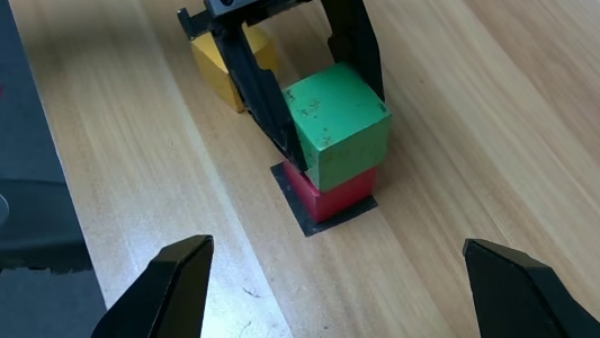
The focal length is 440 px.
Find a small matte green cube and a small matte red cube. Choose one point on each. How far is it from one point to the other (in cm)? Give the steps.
Small matte green cube: at (350, 150), depth ≈ 20.9 cm
Small matte red cube: at (337, 197), depth ≈ 24.8 cm
Difference across the image ≈ 2.0 cm
Depth difference = 24.8 - 20.9 = 3.9 cm
Total distance = √(difference across the image² + depth difference²) = √(2.0² + 3.9²) = 4.4 cm
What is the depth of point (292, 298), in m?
0.253
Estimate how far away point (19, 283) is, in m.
1.043
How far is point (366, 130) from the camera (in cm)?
20.2
